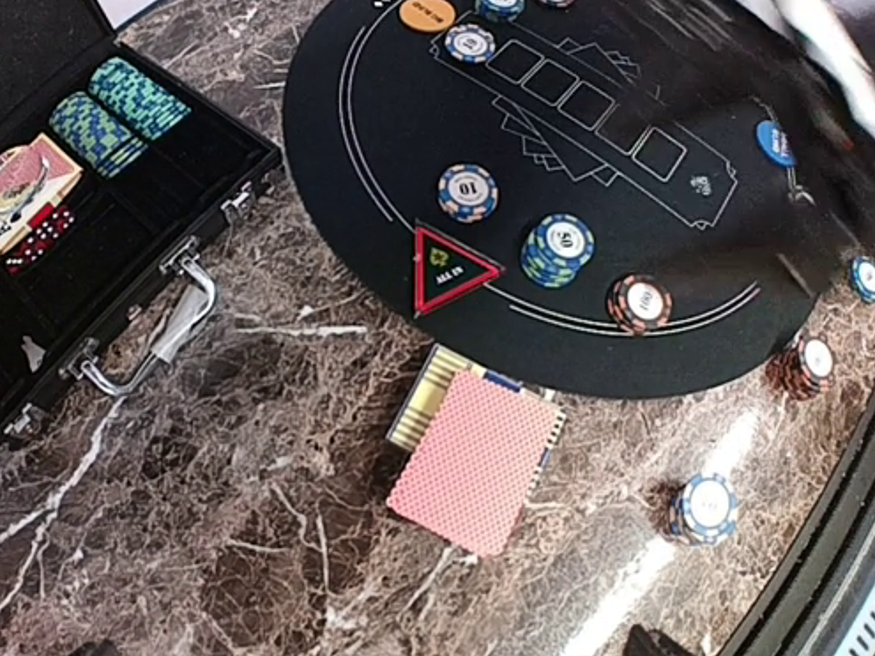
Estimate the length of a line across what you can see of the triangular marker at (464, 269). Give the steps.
Physical size ≈ 5.8 cm
Endpoints: (416, 269), (502, 269)
Apparent size = 502 - 416 = 86 px
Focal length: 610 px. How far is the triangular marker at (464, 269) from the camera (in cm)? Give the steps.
Distance from the camera = focal length · physical size / apparent size = 610 · 5.8 / 86 = 41.1 cm
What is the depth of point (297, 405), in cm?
37.6
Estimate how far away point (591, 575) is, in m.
0.336
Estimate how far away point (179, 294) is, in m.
0.401
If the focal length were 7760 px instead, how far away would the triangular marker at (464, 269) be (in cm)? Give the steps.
Distance from the camera = focal length · physical size / apparent size = 7760 · 5.8 / 86 = 523.3 cm
